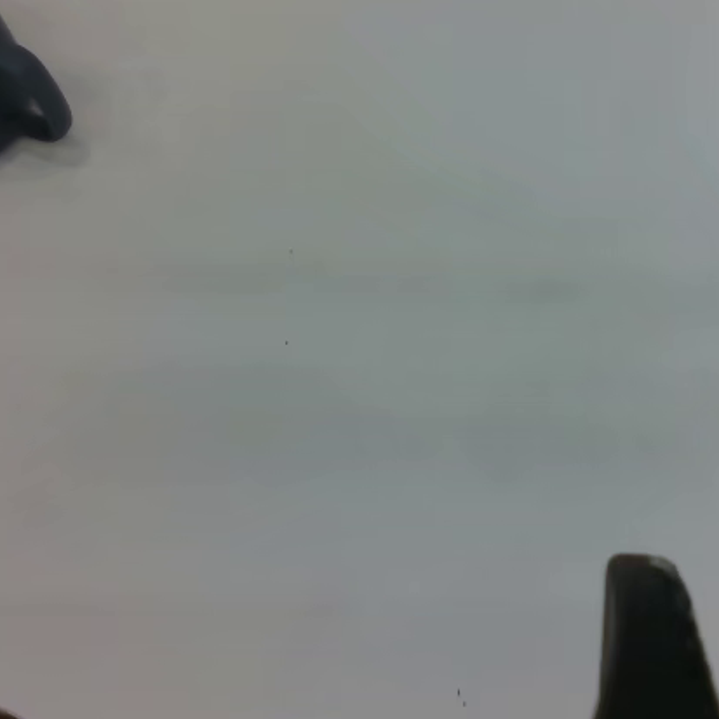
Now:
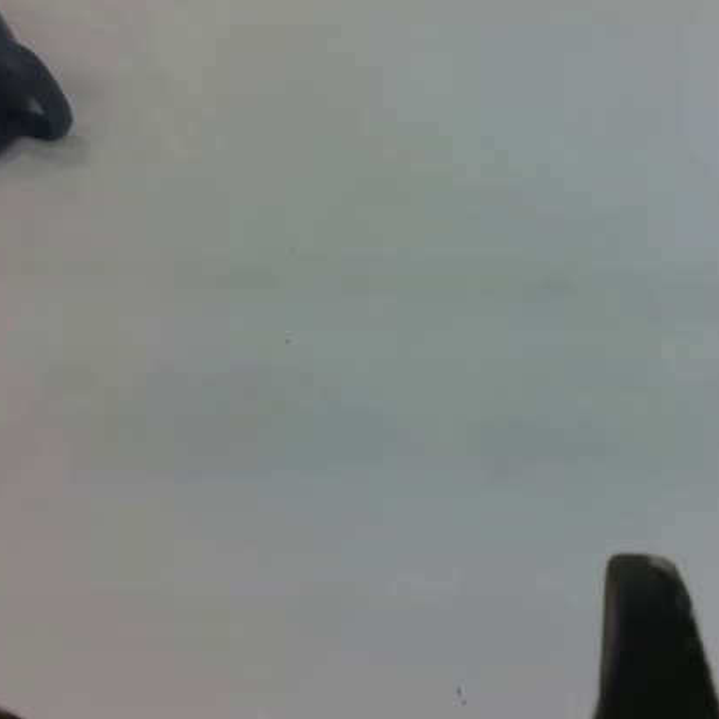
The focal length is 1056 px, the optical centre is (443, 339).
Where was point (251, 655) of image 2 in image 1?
[250, 656]
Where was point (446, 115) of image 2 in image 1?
[446, 116]
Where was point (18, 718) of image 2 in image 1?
[16, 718]
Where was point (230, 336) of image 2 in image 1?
[230, 338]
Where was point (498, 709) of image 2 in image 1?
[498, 710]
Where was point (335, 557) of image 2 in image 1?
[334, 559]
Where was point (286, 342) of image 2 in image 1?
[285, 343]
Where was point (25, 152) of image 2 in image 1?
[24, 153]
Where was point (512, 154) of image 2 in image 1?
[512, 155]
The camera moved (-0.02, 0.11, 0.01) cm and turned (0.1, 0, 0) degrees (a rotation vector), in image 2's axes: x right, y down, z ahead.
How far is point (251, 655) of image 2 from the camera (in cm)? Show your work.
Match in image 1: (250, 656)
Lens distortion: small
Corrected for the turn = (250, 656) rotated by (-0.1, 0, 0) degrees = (250, 658)
Disparity in y = 658 − 655 = 3 px, too small to triangulate
Estimated depth ≈ 45.0 cm
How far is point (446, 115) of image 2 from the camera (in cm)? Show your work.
Match in image 1: (446, 116)
Lens distortion: small
Corrected for the turn = (446, 116) rotated by (-0.1, 0, 0) degrees = (446, 118)
Disparity in y = 118 − 115 = 3 px, too small to triangulate
Estimated depth ≈ 59.7 cm
